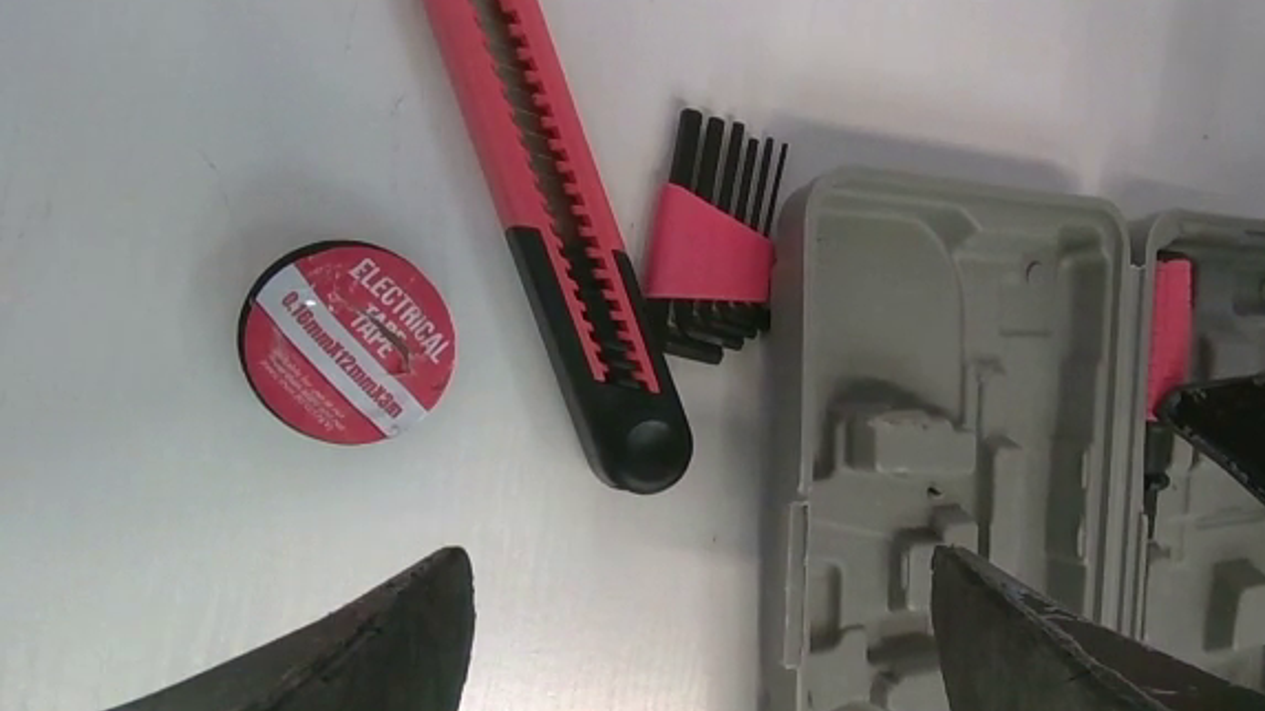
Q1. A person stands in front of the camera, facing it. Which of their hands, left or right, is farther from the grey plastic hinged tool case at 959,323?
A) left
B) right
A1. B

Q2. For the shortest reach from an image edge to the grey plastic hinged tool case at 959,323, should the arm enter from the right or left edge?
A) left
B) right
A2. B

